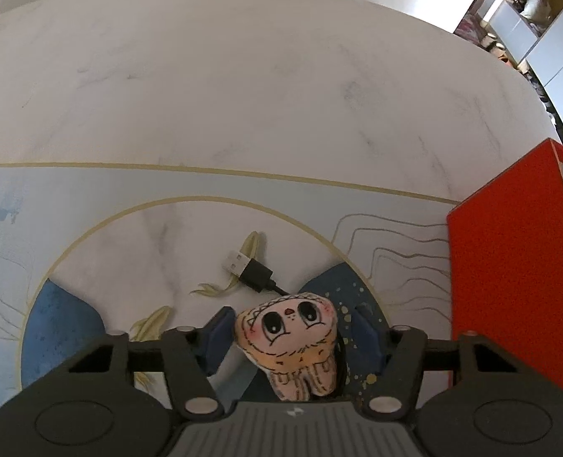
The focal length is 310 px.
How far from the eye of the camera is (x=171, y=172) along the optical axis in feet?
0.62

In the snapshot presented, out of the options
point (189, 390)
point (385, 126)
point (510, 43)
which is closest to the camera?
point (189, 390)

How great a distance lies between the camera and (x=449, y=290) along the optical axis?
0.613 feet

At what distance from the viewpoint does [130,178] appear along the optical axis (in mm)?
185

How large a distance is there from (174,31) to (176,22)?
0.061ft

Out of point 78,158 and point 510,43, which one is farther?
point 510,43

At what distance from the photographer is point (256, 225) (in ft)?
0.61

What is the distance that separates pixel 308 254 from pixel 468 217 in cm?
11.1

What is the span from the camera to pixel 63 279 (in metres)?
0.16

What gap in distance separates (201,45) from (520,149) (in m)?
0.34

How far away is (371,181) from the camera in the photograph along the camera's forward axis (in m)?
0.21

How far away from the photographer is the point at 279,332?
12.7 centimetres

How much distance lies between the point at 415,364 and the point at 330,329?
59 mm

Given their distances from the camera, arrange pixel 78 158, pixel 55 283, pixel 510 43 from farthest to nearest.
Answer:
pixel 510 43, pixel 78 158, pixel 55 283

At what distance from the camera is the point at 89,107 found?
7.90 inches

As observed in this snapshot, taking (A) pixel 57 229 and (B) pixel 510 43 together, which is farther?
(B) pixel 510 43

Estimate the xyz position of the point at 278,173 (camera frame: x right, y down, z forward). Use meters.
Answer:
(-0.002, -0.035, 0.200)

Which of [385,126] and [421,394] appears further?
[385,126]

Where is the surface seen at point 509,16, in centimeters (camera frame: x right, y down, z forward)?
(180.4, -175.4, 155.7)

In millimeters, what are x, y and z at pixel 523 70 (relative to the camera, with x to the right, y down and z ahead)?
(1791, -1216, 1591)

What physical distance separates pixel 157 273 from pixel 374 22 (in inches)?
13.38

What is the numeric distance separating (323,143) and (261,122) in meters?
0.05

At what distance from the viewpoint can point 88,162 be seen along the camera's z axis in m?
0.18
